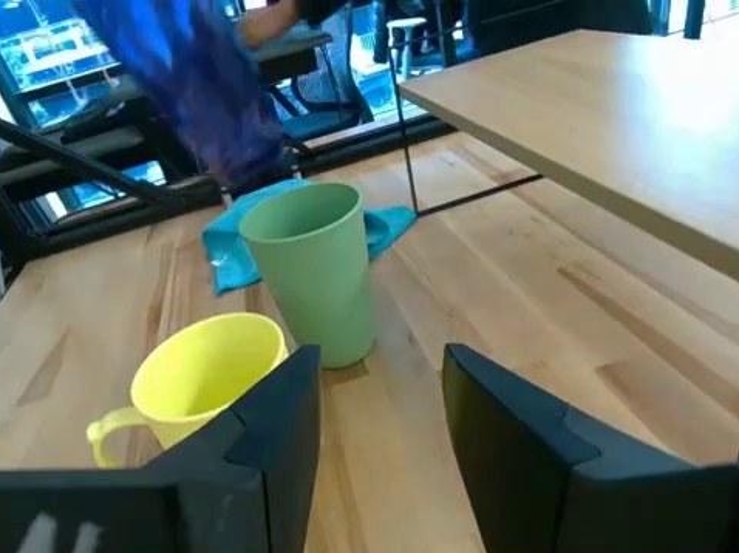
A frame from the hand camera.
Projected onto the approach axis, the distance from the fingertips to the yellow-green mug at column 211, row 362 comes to eighteen centimetres.
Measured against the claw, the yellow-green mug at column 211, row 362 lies left.
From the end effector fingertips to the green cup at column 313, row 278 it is twenty-two centimetres.
